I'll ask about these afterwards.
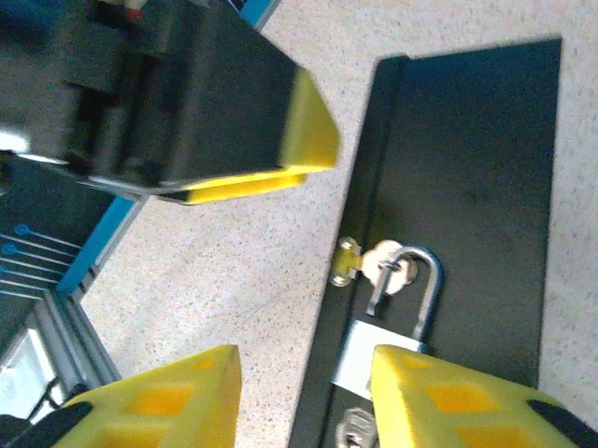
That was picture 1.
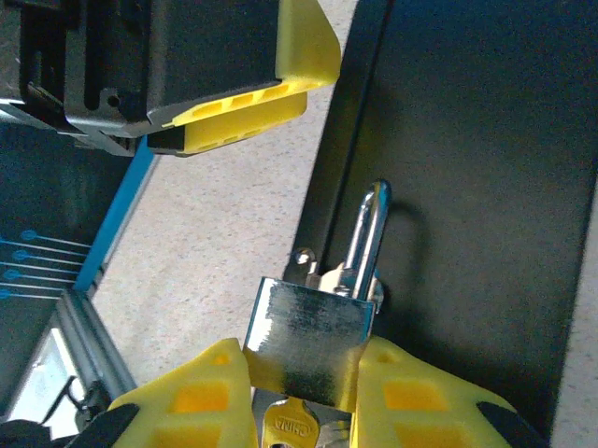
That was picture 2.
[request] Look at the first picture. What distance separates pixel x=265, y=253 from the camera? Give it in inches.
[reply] The camera is 17 inches from pixel x=265, y=253.
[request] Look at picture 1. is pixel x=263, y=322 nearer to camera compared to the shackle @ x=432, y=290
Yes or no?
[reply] no
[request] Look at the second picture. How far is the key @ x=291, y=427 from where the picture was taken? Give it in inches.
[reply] About 3 inches from the camera.
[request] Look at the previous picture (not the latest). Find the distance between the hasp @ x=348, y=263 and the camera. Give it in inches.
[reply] Roughly 7 inches from the viewpoint.
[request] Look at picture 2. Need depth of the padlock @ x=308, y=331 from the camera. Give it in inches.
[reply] It's roughly 3 inches from the lens.
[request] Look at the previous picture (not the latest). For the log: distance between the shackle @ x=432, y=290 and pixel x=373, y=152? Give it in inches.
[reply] Just about 3 inches.
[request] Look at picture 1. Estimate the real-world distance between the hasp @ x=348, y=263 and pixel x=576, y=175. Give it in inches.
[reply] Estimated: 10 inches.
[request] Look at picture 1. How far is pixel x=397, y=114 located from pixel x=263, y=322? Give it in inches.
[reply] My estimate is 11 inches.
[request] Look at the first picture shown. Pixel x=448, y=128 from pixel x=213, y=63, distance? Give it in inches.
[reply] My estimate is 4 inches.
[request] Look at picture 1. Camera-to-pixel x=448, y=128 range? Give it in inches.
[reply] About 7 inches.
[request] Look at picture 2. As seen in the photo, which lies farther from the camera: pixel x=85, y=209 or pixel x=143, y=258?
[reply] The more distant is pixel x=85, y=209.
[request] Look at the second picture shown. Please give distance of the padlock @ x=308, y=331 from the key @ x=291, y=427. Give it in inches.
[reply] About 1 inch apart.
